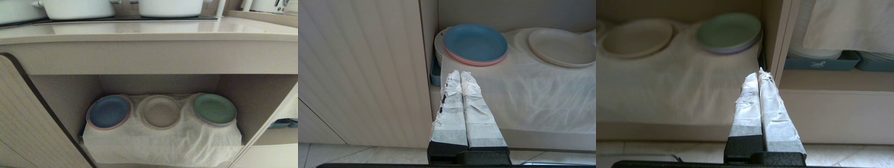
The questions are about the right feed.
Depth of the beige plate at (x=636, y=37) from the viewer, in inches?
~18.1 in.
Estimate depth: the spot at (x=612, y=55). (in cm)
~40.0 cm.
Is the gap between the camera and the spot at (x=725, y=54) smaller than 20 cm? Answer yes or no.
No.
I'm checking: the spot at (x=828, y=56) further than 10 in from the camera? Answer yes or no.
Yes.
